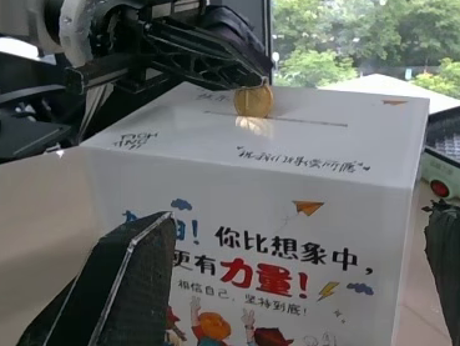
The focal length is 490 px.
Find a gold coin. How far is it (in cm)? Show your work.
Location: (253, 100)
Opposite edges: (235, 110), (273, 94)
Size in the image = √((273 - 235)² + (110 - 94)²) = 41 px
Physical size ≈ 2.3 cm
Distance = focal length × physical size / size in the image = 490 × 2.3 / 41 = 27.5 cm
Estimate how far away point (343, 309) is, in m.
0.230
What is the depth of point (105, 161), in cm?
24.9
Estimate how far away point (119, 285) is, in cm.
7.1
